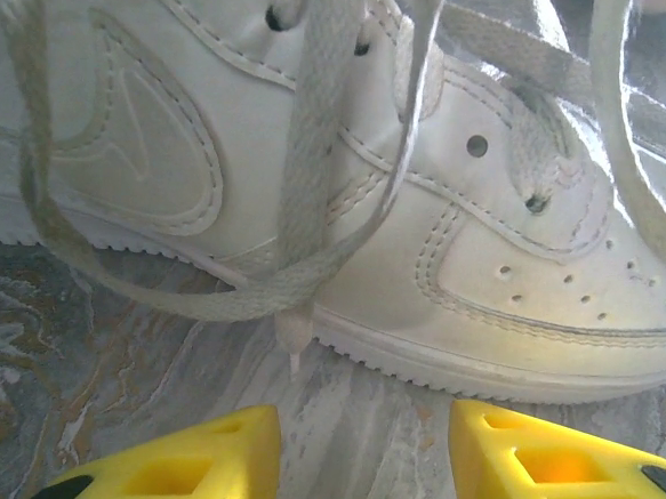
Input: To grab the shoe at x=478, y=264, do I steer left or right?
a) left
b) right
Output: b)
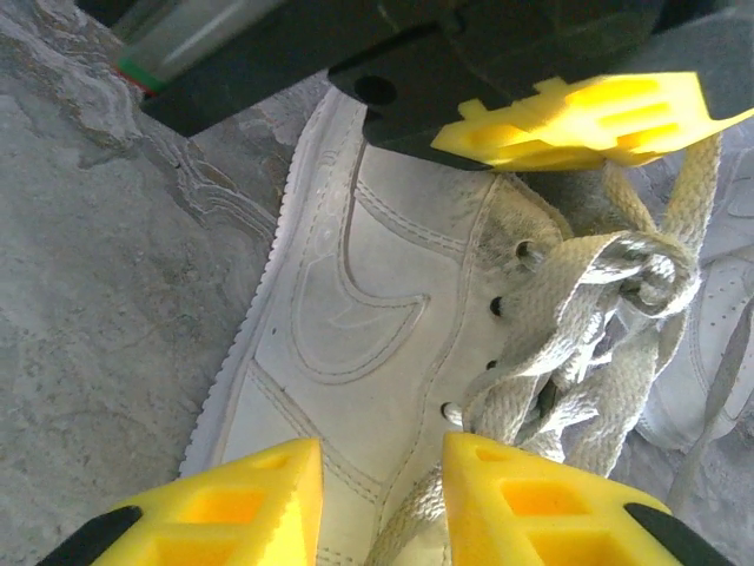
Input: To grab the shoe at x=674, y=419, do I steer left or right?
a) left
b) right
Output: b)
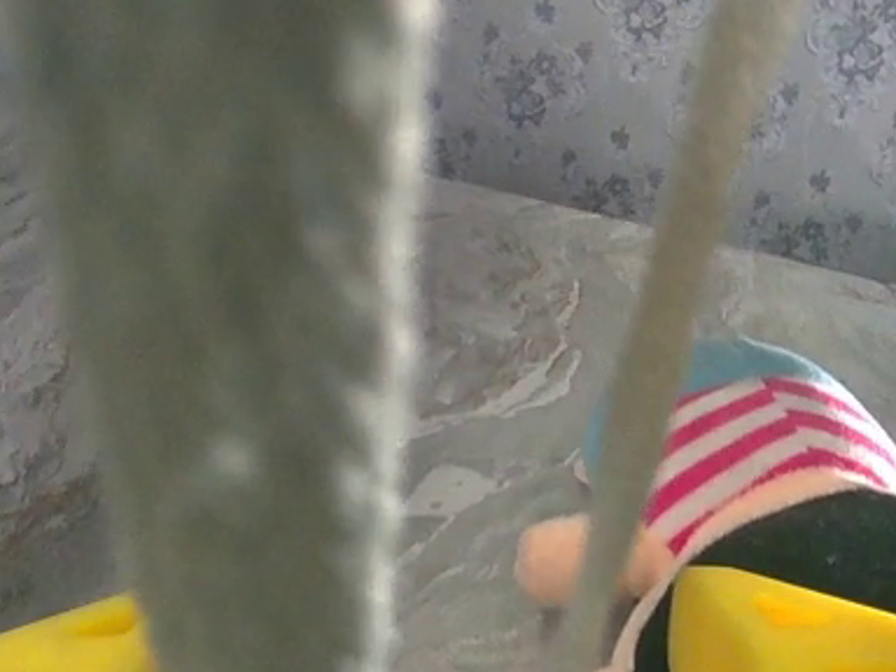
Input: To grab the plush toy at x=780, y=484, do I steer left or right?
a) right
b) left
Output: a)
